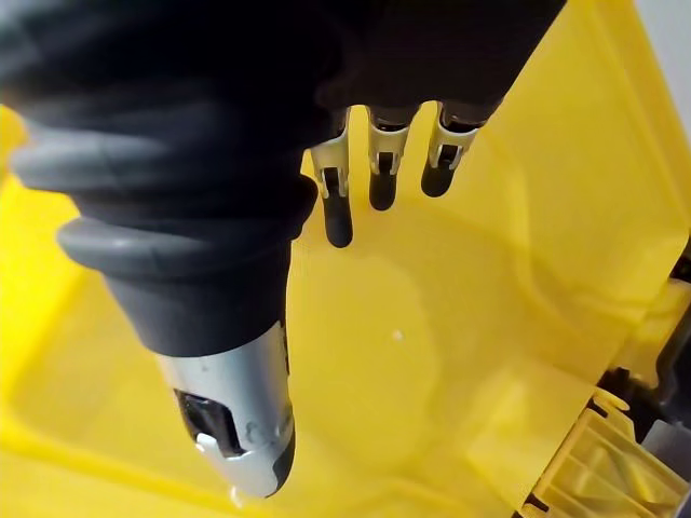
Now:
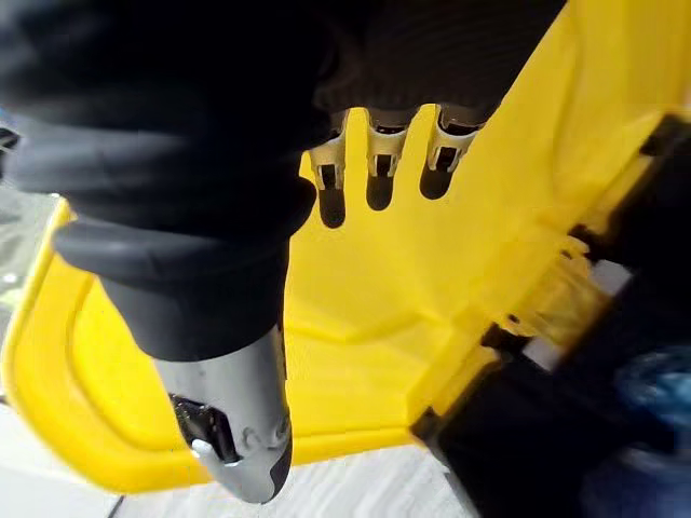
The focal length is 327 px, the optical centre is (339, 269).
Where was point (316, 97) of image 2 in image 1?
on the gripper
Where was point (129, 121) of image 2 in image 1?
on the gripper
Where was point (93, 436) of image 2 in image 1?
out of view
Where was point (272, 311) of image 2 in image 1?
on the gripper
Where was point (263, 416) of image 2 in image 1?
on the gripper
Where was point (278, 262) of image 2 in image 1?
on the gripper
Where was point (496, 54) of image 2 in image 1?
on the gripper
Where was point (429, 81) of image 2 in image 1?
on the gripper
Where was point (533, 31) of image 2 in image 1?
on the gripper
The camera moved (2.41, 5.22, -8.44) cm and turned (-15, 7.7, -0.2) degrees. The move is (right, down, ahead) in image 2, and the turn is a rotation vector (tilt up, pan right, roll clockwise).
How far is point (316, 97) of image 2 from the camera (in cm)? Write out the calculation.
In image 1: it moves with the camera, so can't triangulate
Depth by eye: about 6.0 cm
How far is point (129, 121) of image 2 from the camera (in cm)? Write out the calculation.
In image 1: it moves with the camera, so can't triangulate
Depth by eye: about 4.1 cm
